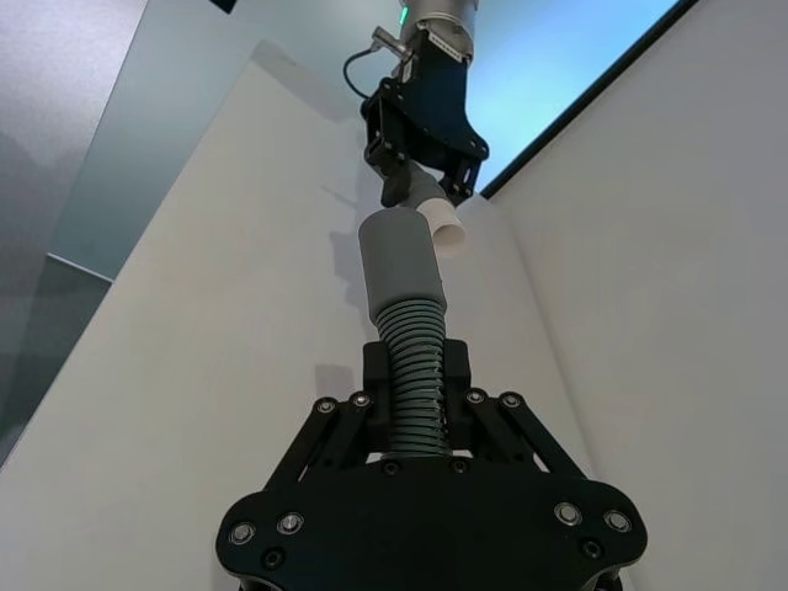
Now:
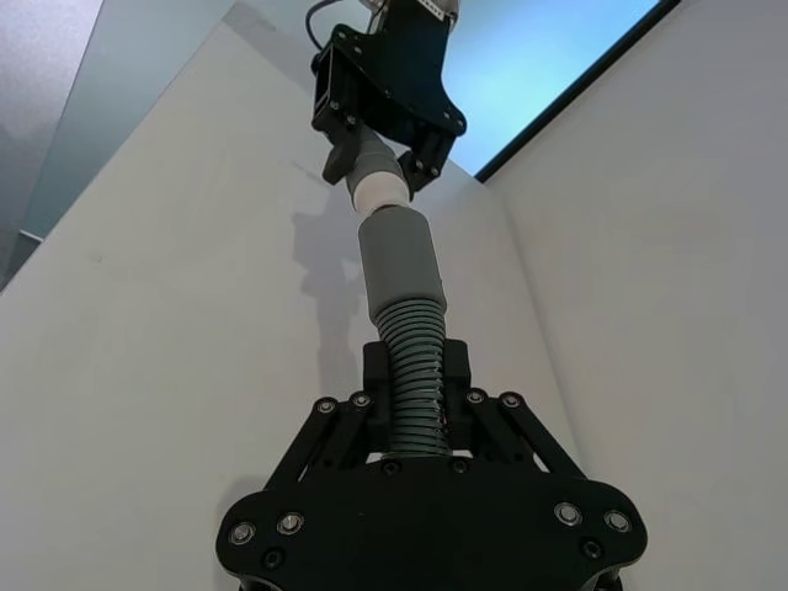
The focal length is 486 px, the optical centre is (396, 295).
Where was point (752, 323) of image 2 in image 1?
[747, 321]
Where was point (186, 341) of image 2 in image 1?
[252, 347]
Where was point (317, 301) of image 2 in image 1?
[355, 310]
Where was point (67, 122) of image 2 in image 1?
[93, 151]
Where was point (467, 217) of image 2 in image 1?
[476, 231]
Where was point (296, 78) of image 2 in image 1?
[318, 108]
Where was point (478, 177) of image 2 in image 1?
[484, 193]
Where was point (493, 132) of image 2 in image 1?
[495, 149]
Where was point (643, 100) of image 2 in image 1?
[637, 117]
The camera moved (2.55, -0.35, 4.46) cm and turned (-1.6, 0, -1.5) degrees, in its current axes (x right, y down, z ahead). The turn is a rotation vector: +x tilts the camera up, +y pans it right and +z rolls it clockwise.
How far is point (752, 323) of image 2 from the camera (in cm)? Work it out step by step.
Same point in image 1: (747, 321)
Lens distortion: small
With the camera's turn undone = (747, 321) rotated by (1.6, 0, 1.5) degrees = (746, 317)
Parallax in x = 746 − 752 = -6 px, too small to triangulate
Estimated depth ≈ 49.1 cm
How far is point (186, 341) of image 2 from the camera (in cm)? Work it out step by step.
Same point in image 1: (252, 347)
Lens distortion: small
With the camera's turn undone = (252, 347) rotated by (1.6, 0, 1.5) degrees = (251, 330)
Parallax in x = 251 − 186 = 65 px
Pixels from centre = 251 − 396 = -145 px
Depth = (focal length × move right − pixels from centre × move ahead) / parallax = (486 × 2.55 − (-145) × 4.46) / 65 = (1239.3 − (-646.7)) / 65 = 1886 / 65 = 29.0 cm
